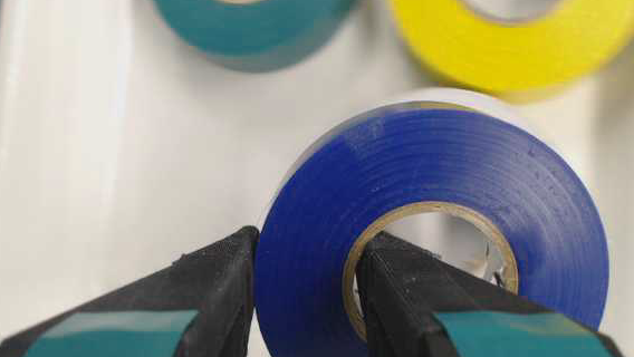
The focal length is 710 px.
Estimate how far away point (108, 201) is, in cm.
24.9
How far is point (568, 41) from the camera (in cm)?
19.6
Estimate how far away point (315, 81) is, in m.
0.234
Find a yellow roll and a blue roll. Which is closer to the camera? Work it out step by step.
Yellow roll: at (547, 50), depth ≈ 19.7 cm
Blue roll: at (267, 34), depth ≈ 22.3 cm
Depths: 19.7 < 22.3
Closer to the camera: yellow roll
